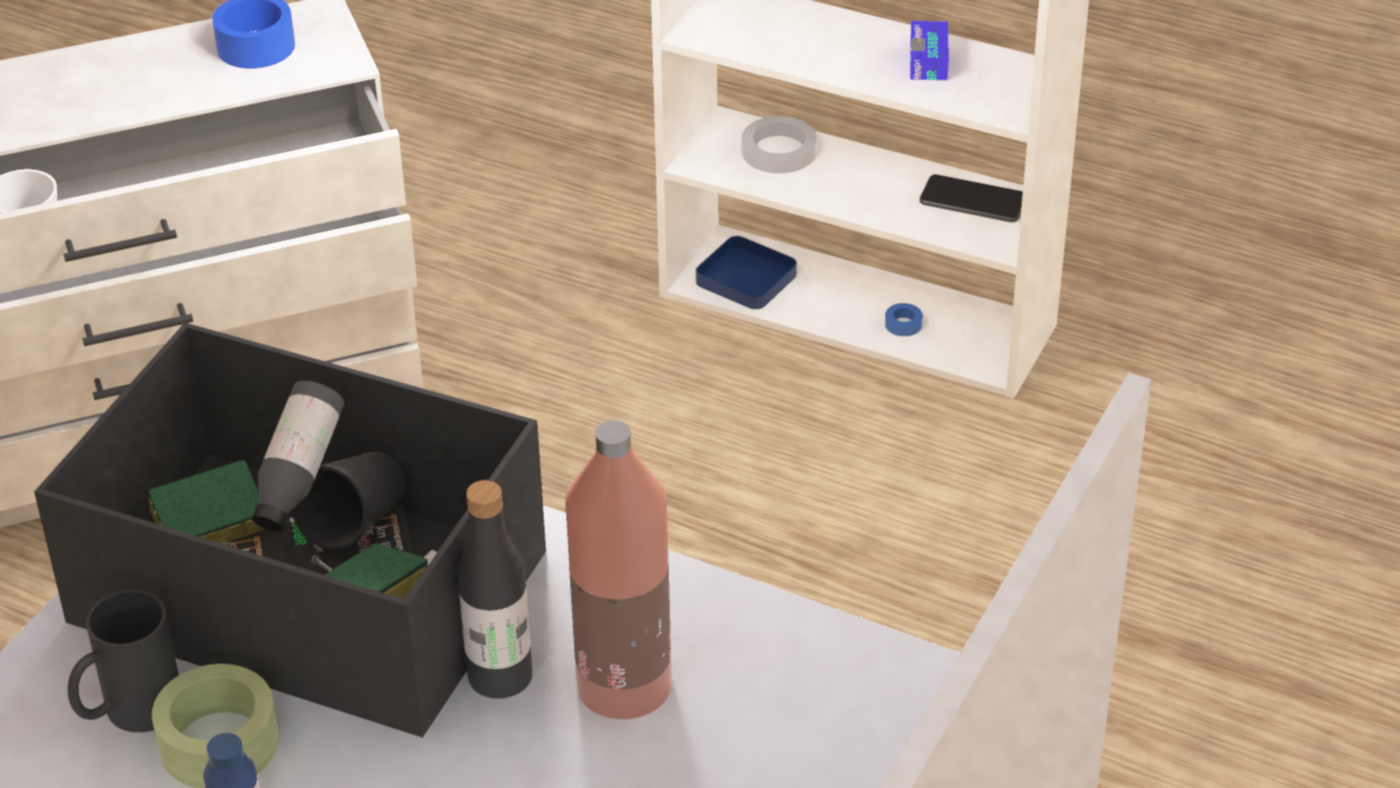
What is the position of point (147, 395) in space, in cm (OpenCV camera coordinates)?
(-52.8, 0.1, 252.8)

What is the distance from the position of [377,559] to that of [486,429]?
15.9 cm

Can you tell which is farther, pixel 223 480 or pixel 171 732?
pixel 223 480

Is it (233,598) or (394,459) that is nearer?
(233,598)

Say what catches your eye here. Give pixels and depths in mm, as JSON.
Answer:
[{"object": "bottle", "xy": [493, 600], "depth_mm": 2340}, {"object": "mug", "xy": [126, 659], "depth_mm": 2335}]

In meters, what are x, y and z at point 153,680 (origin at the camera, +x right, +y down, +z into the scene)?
(-0.488, 0.256, 2.363)

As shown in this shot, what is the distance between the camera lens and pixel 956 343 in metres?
3.860

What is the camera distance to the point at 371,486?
8.141 ft

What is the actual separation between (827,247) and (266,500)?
177.0cm

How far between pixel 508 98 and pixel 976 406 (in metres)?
1.055

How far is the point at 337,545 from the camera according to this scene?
2.483 meters

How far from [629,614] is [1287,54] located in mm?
2488

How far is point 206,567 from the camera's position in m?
2.359

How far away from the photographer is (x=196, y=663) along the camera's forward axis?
2459 millimetres

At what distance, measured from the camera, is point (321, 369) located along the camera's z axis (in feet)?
8.285

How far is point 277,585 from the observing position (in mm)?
2333

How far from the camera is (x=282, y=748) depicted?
2381 mm

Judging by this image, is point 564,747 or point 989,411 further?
point 989,411
